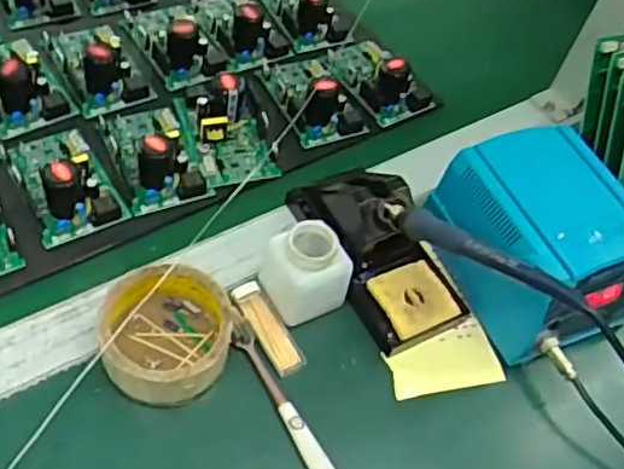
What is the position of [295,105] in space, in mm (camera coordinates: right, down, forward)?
(-16, -123, 666)

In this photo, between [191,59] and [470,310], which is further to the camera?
[191,59]

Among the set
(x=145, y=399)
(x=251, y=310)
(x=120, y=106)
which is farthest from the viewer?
(x=120, y=106)

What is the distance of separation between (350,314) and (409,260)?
0.248 feet

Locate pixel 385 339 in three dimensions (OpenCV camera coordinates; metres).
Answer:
(0.055, 0.077, 0.516)

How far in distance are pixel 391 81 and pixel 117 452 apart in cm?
42.6

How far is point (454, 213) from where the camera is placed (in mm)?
546

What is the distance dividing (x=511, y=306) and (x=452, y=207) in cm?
8.9

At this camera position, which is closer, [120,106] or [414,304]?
[414,304]

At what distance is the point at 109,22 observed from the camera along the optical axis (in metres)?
0.711

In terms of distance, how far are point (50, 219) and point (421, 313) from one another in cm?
29.6

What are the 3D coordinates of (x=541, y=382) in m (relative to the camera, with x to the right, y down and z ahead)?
(0.175, 0.113, 0.532)

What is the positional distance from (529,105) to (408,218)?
1.098 ft

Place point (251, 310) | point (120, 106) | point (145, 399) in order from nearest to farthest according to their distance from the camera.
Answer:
point (145, 399) < point (251, 310) < point (120, 106)

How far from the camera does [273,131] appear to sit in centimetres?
65.1

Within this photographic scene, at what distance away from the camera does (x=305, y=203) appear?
22.67 inches

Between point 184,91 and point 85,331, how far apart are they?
0.877 ft

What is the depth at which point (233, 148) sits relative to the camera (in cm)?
62.6

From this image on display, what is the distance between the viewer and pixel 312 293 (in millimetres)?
480

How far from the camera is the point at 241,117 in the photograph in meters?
0.650

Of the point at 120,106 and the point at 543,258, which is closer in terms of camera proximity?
the point at 543,258

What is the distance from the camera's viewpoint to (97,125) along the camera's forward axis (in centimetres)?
61.7

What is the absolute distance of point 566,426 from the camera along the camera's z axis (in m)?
0.517
